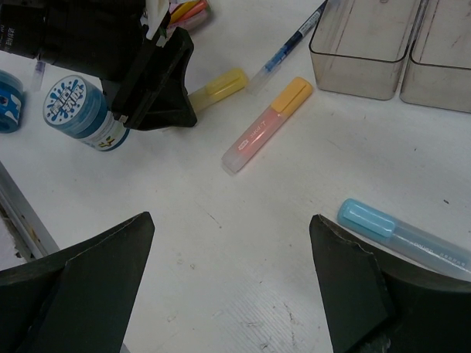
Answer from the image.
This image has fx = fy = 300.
With image rows numbered from the top starting at zero, is the row number of the pen near 295,41 larger than that of the blue highlighter near 367,218? no
Which vertical rule-of-thirds line is the blue highlighter near 367,218 farther from: left or right? left
When a scanner sweeps this picture from top to bottom, does it reach the pen near 295,41 earlier than the blue highlighter near 367,218? yes
To put a marker next to the blue highlighter near 367,218 on the side nearest the pen near 295,41, should it go on the left or right of the blue highlighter near 367,218 in the photo? left
